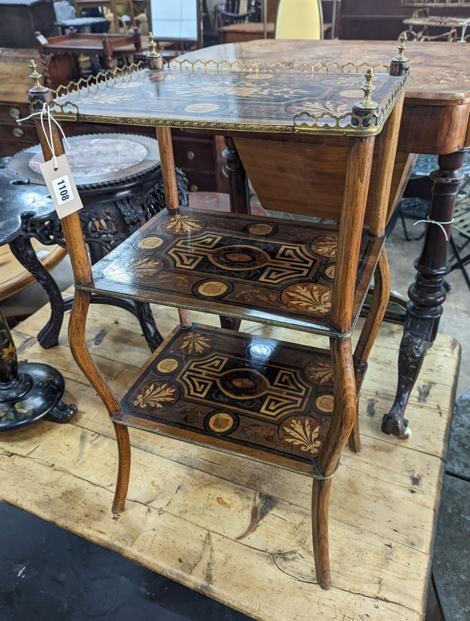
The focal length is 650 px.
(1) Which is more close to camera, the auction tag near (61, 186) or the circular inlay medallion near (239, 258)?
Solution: the auction tag
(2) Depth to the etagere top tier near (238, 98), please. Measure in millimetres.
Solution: 899 millimetres
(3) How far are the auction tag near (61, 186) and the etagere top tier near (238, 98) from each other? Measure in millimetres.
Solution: 269 millimetres
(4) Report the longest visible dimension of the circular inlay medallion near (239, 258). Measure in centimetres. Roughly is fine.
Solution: 10 centimetres
